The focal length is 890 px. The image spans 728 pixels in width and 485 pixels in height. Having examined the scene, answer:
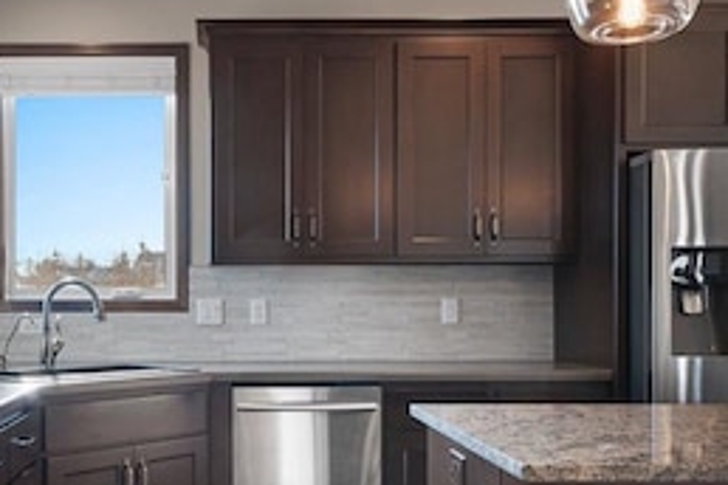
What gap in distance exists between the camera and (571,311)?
13.2 ft

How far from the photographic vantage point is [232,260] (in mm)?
3695

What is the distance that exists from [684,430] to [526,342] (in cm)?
207

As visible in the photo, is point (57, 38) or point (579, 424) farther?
point (57, 38)

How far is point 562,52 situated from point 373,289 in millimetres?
1264

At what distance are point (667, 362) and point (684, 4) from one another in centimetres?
163

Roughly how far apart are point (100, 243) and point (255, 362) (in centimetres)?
89

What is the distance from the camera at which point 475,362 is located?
409 cm

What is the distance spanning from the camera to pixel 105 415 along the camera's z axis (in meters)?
2.96

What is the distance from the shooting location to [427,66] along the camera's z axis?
3841 mm

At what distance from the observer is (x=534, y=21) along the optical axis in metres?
3.91

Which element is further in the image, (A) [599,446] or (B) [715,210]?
(B) [715,210]

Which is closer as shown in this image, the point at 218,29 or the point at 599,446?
the point at 599,446

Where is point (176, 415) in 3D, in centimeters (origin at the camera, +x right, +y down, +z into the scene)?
(-71, 65, 324)

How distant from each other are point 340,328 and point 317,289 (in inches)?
8.1

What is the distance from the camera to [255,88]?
372cm

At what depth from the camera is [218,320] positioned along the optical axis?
394 cm

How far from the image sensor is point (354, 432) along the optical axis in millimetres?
3455

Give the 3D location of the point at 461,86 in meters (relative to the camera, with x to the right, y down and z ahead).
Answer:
(0.38, -0.64, 3.87)

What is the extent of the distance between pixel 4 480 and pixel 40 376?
802 millimetres

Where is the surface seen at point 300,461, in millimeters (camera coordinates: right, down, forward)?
(-255, 850, 3419)
